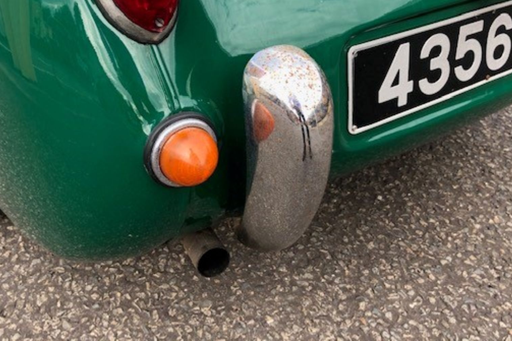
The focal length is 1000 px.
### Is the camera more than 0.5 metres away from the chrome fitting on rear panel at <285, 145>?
Yep.

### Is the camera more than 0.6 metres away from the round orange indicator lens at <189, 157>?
Yep.

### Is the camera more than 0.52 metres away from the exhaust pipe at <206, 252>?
Yep.

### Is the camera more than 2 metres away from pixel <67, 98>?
Nope.

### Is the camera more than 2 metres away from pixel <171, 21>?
Nope.

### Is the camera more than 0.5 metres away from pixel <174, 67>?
Yep.

